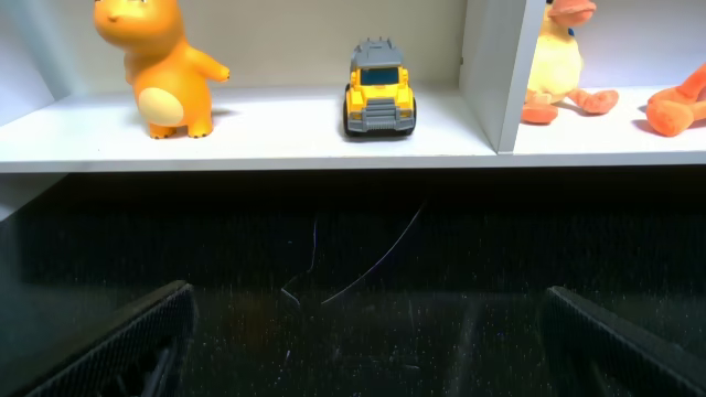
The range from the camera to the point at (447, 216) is 37.2 centimeters.
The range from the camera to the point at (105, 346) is 6.9 centimeters.
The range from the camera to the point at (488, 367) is 23.5 centimeters.
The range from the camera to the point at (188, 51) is 30.8 centimeters.
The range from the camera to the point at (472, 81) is 35.5 centimeters.
